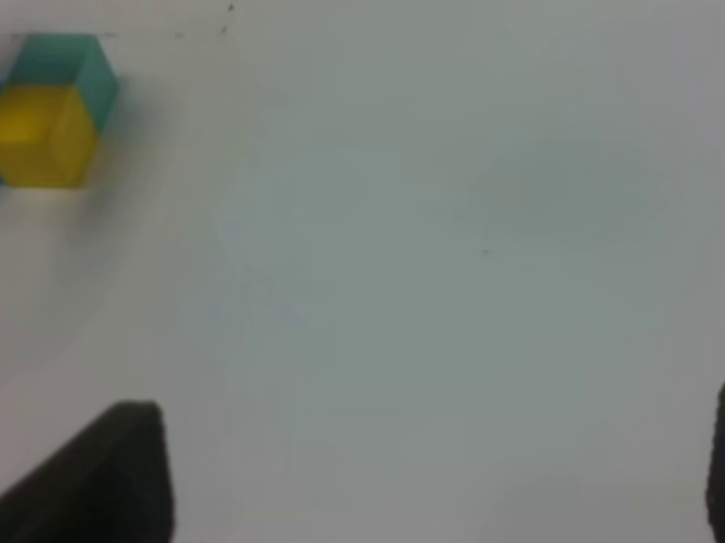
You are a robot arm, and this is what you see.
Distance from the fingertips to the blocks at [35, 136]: 36.3 cm.
